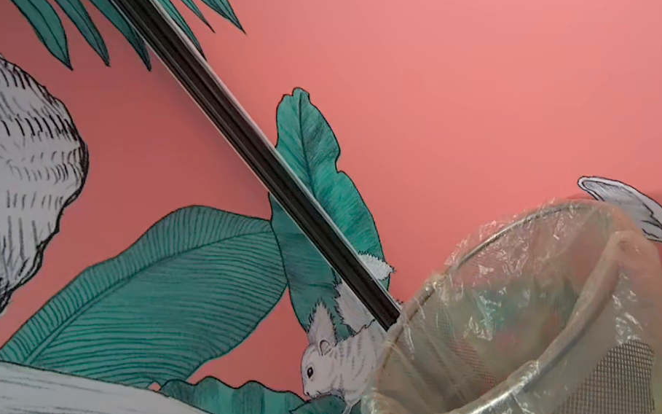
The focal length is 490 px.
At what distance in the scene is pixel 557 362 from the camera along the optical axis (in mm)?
279

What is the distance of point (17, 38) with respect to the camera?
758 mm

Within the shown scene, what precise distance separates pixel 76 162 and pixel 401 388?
0.517 metres

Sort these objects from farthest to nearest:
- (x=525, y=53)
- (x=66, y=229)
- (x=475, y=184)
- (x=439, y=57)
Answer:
(x=66, y=229) → (x=475, y=184) → (x=439, y=57) → (x=525, y=53)

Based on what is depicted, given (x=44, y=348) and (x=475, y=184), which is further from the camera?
(x=44, y=348)

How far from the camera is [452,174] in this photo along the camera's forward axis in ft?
1.961

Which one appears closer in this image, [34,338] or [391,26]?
[391,26]

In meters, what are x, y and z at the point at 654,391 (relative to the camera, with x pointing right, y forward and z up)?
(0.219, 0.284, -0.119)

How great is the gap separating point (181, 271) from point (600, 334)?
60.2cm

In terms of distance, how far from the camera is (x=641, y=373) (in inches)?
10.94

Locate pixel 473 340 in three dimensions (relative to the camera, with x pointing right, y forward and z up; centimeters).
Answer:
(15.7, 51.1, -13.8)

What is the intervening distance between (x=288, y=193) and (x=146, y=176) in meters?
0.193

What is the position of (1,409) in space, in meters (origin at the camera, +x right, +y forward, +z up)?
(-0.344, 0.643, -0.210)

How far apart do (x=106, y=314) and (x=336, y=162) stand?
34.1cm

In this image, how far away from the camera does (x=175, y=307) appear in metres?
0.743

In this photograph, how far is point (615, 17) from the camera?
0.369 meters

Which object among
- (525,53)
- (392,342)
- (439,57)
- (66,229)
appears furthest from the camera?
(66,229)

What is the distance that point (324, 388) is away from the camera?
796mm

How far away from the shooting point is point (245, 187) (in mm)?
832

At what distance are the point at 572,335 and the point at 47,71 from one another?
0.725 metres

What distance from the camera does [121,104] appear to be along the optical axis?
31.04 inches

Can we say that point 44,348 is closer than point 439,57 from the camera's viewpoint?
No

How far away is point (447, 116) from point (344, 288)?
394 millimetres
